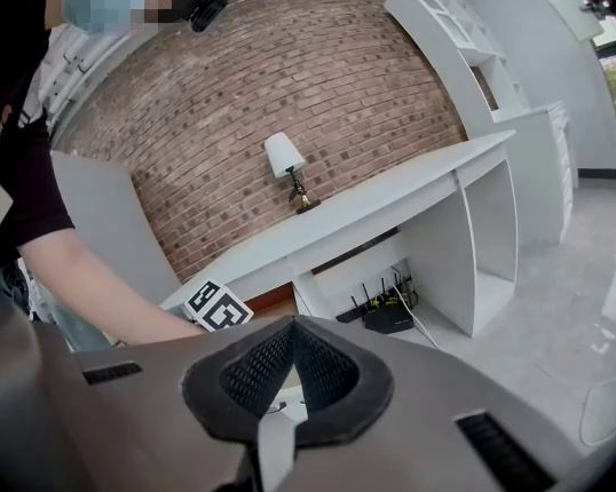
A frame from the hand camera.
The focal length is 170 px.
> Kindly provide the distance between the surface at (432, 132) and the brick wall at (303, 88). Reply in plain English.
As the crow flies, the surface at (432, 132) to the brick wall at (303, 88) is 88.3 centimeters.
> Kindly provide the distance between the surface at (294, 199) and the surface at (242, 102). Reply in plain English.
As the crow flies, the surface at (294, 199) to the surface at (242, 102) is 64.0 centimeters.
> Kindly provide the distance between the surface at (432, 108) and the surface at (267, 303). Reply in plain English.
As the crow flies, the surface at (432, 108) to the surface at (267, 303) is 153.8 centimeters.
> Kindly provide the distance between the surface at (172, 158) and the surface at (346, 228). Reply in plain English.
As the crow flies, the surface at (172, 158) to the surface at (346, 228) is 105.2 centimeters.
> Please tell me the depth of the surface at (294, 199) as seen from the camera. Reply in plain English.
The surface at (294, 199) is at a depth of 90.3 centimeters.
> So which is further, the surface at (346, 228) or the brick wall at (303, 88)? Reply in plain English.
Of the two, the surface at (346, 228) and the brick wall at (303, 88), the farther is the brick wall at (303, 88).
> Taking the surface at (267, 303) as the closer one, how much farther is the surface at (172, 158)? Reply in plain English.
The distance from the camera to the surface at (172, 158) exceeds that to the surface at (267, 303) by 18.8 centimeters.
